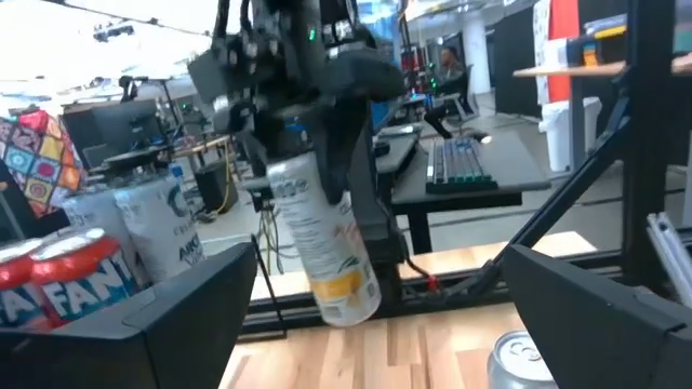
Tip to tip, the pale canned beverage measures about 15.1 centimeters.
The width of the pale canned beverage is 5.5 centimeters.
